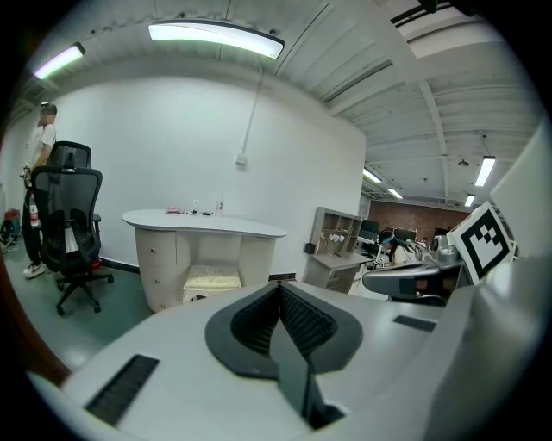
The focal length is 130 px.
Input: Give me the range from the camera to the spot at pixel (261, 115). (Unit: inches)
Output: Around 45.9 in.
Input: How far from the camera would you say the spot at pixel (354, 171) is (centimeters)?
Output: Around 186.6 cm.
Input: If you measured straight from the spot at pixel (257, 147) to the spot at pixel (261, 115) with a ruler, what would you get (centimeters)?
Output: Around 38.0 cm.
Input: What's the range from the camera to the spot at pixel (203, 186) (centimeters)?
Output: Around 107.0 cm.
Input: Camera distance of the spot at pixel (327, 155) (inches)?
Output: Around 62.5 in.
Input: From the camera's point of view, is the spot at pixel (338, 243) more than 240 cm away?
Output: No.
